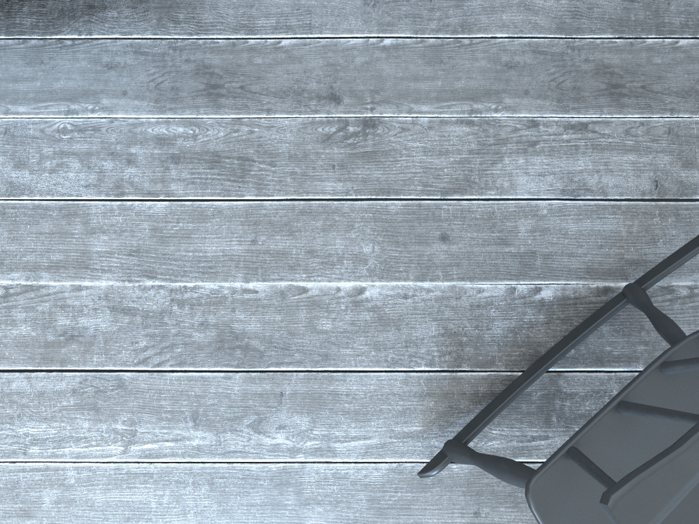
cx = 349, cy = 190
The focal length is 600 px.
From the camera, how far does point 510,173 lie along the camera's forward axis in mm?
1243

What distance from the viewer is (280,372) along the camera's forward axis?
3.94 feet

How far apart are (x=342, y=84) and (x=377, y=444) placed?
73 cm

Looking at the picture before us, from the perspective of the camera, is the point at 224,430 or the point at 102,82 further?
the point at 102,82

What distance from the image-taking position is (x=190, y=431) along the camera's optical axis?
118cm

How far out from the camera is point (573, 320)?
1.21 metres

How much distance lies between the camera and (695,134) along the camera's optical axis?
125cm

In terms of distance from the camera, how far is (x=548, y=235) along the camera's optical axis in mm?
1228

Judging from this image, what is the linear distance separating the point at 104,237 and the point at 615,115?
42.8 inches

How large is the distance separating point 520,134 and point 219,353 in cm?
76

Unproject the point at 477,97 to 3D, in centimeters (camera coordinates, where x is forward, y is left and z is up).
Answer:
(126, -27, 19)

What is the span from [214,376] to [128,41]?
72 cm

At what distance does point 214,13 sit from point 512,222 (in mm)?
766

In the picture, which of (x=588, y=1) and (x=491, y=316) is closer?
(x=491, y=316)

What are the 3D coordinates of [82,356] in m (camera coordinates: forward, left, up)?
(1.20, 0.53, -0.33)

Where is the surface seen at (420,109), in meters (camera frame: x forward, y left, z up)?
(1.26, -0.15, 0.17)

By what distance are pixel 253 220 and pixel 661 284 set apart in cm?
84

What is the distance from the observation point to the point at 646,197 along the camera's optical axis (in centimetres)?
124

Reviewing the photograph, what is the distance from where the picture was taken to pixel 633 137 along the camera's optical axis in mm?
1253

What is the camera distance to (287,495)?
1169mm
